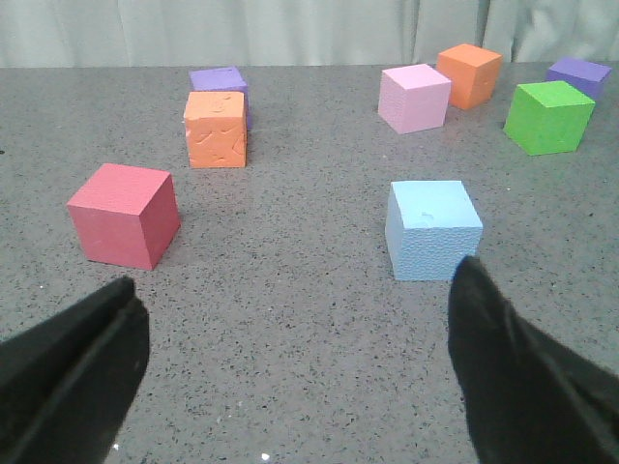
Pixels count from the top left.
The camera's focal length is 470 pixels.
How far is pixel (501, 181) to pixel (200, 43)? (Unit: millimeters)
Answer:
486 millimeters
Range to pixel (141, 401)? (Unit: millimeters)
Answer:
308 millimeters
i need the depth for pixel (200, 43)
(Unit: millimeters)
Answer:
728 millimeters
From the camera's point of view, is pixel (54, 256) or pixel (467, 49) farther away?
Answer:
pixel (467, 49)
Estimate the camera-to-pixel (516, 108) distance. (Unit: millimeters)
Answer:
556 millimeters
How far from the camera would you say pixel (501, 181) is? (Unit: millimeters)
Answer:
507 millimeters
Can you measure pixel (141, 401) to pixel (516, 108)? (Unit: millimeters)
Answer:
492 millimeters
